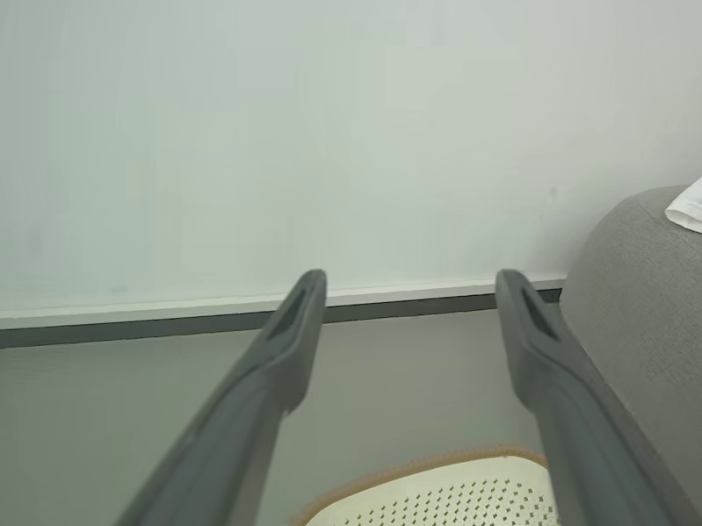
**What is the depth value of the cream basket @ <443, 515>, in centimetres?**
46.1 centimetres

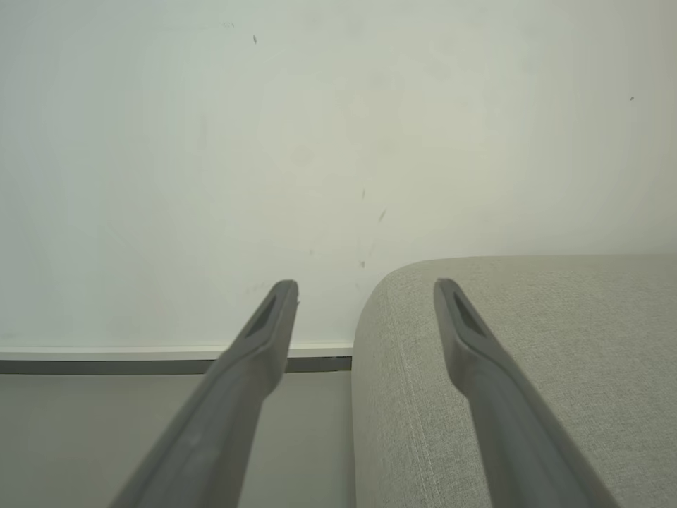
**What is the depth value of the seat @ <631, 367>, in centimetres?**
23.3 centimetres

